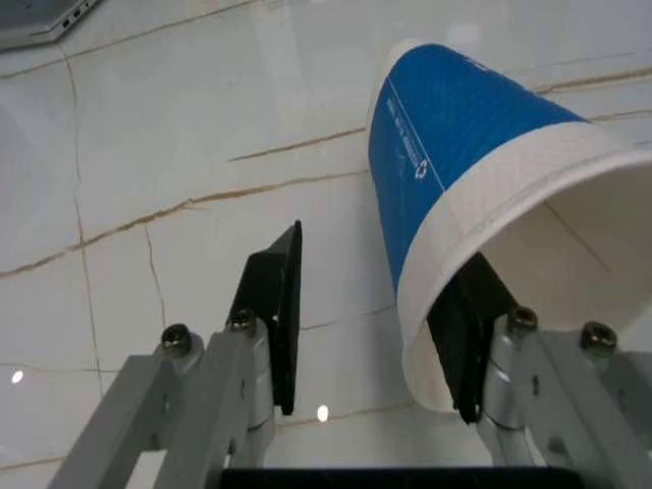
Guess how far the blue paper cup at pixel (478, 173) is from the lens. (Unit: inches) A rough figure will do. Its depth is about 4 inches.
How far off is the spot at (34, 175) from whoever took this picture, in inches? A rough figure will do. Its depth is about 12 inches.
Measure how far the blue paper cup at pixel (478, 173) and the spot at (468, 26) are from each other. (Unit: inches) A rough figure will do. I'd say 9 inches.
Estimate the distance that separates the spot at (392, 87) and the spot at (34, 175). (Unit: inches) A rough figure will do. Somewhere around 13 inches.
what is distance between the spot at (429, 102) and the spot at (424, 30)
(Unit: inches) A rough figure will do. Around 8 inches, point to point.
